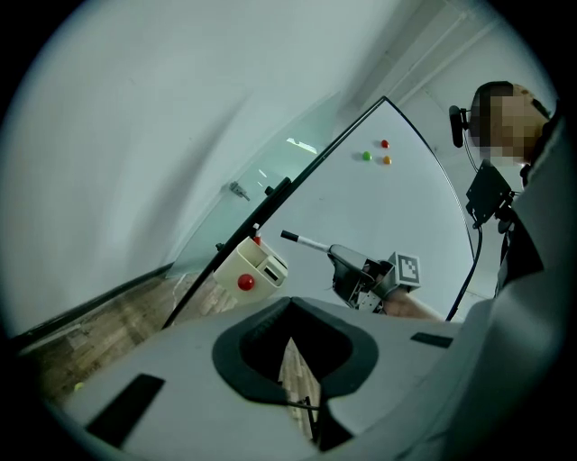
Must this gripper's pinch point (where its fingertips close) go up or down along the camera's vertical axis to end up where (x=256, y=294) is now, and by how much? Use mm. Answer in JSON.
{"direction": "down", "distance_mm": 75}

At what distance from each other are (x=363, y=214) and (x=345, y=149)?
0.20 metres

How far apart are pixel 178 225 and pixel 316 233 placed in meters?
0.88

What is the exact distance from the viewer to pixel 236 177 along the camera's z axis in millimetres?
932

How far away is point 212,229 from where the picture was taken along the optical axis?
3.408 ft

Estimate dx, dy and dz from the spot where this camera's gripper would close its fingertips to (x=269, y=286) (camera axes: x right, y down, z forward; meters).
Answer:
(-0.042, 0.057, 0.138)

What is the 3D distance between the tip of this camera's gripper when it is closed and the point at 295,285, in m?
0.27

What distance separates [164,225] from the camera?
2.038 feet

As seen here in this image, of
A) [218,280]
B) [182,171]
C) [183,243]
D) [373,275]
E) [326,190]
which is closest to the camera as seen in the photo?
[373,275]

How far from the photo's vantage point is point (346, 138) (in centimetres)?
34.6

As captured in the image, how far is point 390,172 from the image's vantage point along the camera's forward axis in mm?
356

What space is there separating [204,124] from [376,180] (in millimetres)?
652

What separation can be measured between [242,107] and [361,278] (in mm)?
779

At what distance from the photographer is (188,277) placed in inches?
45.05

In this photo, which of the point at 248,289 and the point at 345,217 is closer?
the point at 248,289

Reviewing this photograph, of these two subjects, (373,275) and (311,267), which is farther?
(311,267)

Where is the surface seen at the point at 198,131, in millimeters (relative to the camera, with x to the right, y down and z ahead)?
(-345, -387, 409)

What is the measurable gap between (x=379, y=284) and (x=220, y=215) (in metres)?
1.10

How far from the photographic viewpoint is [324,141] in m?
1.43

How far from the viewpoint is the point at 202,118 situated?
0.38 m

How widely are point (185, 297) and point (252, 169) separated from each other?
37.16 inches

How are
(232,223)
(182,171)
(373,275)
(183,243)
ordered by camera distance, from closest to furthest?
(373,275) → (182,171) → (183,243) → (232,223)

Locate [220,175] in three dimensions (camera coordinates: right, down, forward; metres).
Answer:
(-0.421, -0.344, 0.781)

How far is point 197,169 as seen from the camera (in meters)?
0.57

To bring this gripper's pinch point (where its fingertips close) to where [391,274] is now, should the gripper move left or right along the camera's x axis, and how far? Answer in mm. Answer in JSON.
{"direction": "right", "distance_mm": 176}

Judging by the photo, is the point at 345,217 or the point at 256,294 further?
the point at 345,217

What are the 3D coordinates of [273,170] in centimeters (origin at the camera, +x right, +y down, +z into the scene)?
(-11.9, -53.3, 117.4)
